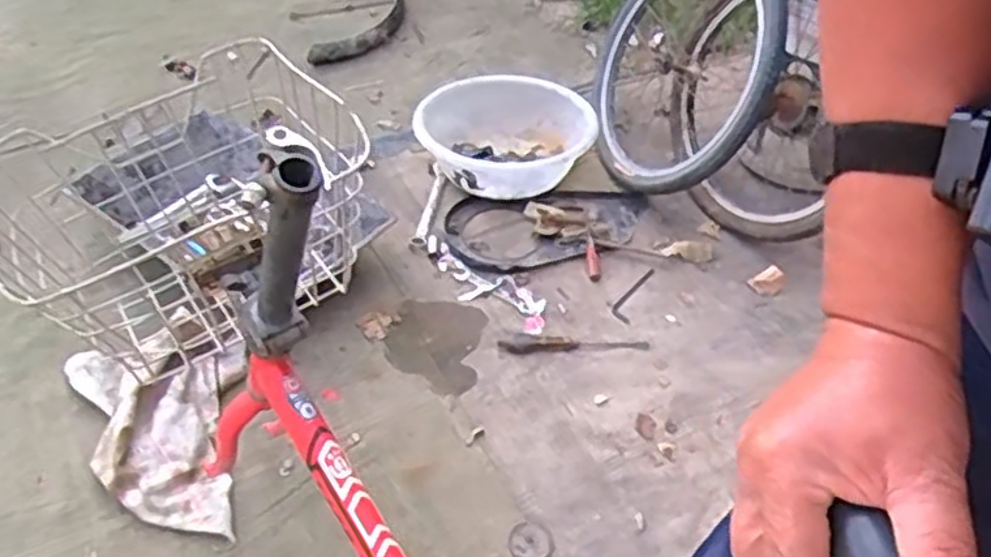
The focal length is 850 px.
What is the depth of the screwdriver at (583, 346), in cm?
136.3
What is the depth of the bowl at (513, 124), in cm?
166.2
